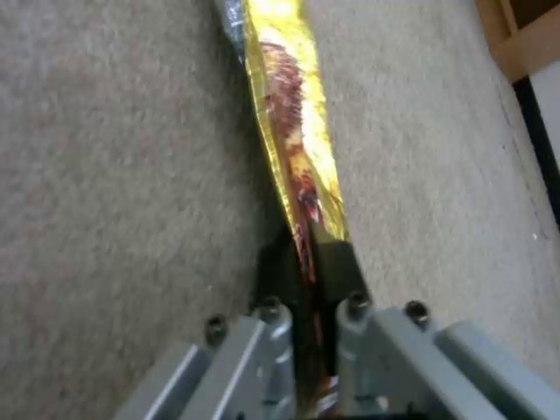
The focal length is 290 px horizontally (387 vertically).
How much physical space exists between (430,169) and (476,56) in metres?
0.511

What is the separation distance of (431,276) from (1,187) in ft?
0.840

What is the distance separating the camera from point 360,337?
87mm

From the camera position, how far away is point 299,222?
5.02 inches

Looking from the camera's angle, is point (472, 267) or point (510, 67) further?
point (510, 67)

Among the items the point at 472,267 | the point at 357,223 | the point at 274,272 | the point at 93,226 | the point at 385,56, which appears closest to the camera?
the point at 93,226

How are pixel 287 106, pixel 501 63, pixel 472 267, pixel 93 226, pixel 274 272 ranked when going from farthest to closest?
pixel 501 63 > pixel 472 267 > pixel 287 106 > pixel 274 272 > pixel 93 226

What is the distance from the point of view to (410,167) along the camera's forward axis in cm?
25.1

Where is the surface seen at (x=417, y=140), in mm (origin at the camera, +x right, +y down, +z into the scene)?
(133, -48, 277)

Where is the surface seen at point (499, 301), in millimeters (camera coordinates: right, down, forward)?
(267, 87, 346)

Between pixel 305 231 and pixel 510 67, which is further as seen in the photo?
pixel 510 67

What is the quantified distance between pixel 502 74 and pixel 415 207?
0.932m

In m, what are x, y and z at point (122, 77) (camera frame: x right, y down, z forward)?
(-0.057, -0.035, 0.104)

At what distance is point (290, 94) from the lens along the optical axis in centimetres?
14.0

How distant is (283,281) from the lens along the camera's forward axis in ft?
0.345

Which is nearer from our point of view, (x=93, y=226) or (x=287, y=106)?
(x=93, y=226)

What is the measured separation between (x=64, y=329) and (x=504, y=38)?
1.073 meters

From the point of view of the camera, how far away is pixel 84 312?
81mm

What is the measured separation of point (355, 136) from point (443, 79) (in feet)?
0.947

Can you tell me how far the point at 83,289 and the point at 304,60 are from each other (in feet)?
0.396

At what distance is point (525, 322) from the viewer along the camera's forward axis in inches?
16.08

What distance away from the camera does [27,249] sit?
77 millimetres

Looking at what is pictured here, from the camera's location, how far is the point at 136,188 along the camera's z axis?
0.320 feet
